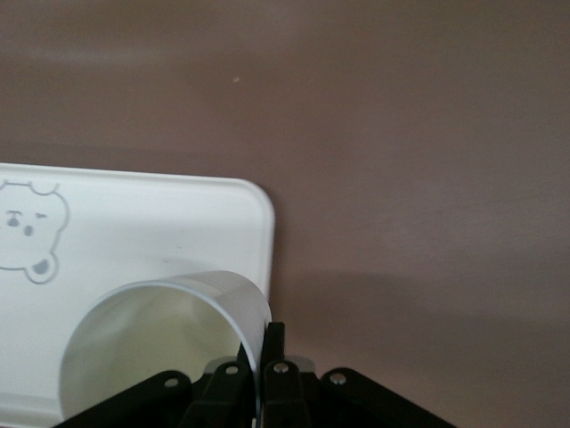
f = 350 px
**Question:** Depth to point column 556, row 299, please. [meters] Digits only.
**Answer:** 0.264

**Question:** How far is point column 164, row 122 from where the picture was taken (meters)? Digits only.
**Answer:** 0.298

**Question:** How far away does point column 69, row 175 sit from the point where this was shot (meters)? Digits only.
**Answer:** 0.299

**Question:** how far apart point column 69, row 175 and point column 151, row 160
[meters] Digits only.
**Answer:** 0.074

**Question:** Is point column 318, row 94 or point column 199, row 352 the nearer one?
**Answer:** point column 199, row 352

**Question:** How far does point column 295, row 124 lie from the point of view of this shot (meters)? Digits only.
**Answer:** 0.288

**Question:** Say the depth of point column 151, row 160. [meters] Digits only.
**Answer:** 0.297

